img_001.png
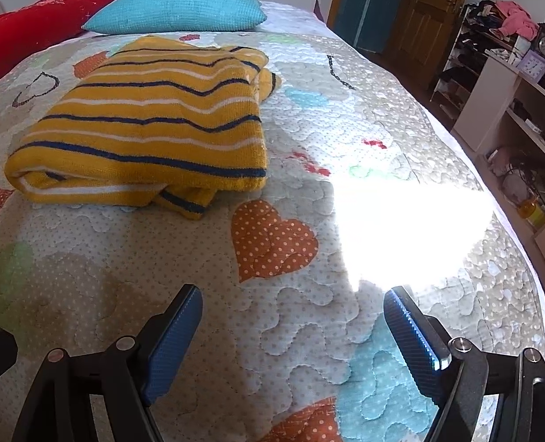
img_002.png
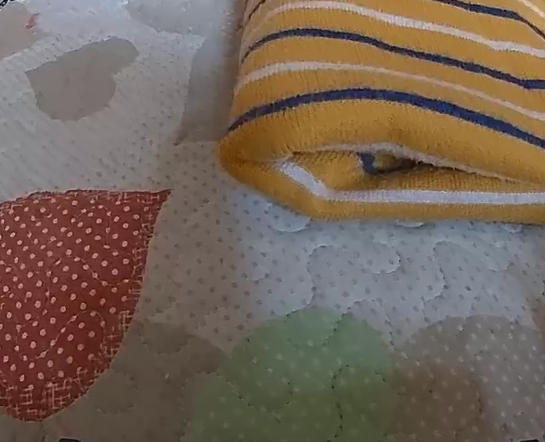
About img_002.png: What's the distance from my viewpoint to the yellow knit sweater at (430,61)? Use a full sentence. From where the picture was taken, the yellow knit sweater at (430,61) is about 6.8 in away.
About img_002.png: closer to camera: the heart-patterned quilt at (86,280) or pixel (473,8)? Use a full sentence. Checking the heart-patterned quilt at (86,280) against pixel (473,8), the one with less depth is the heart-patterned quilt at (86,280).
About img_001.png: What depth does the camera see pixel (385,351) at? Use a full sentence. The range from the camera to pixel (385,351) is 5.2 in.
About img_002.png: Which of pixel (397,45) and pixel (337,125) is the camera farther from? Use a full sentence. Of pixel (397,45) and pixel (337,125), the camera is farther from pixel (397,45).
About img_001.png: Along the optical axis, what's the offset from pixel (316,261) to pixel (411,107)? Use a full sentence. Pixel (411,107) is farther from the camera than pixel (316,261) by 6.6 in.
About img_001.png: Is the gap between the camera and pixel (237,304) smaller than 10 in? Yes.
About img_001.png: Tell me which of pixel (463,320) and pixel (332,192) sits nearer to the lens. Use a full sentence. Looking at pixel (463,320) and pixel (332,192), what sits nearer the lens is pixel (463,320).
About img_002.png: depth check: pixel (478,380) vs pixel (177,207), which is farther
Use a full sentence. Looking at pixel (478,380) and pixel (177,207), the one further back is pixel (177,207).
